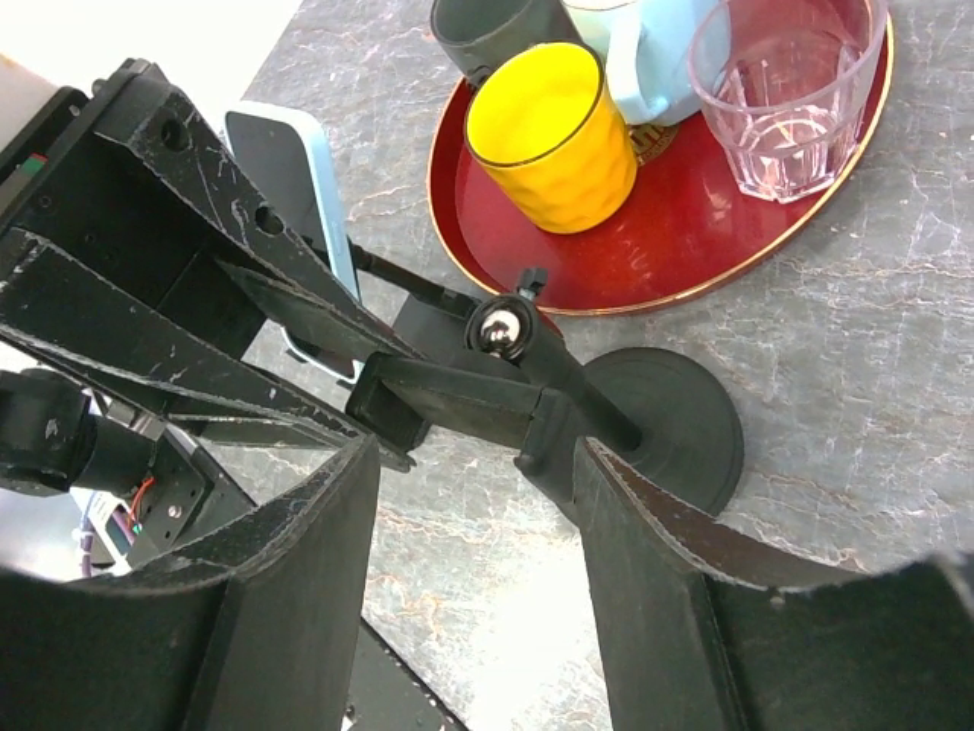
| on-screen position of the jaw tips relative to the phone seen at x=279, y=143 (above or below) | below |
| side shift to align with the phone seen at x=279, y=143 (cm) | left by 9.3 |
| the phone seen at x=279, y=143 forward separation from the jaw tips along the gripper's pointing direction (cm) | 17.9 |
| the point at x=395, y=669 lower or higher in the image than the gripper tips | lower |
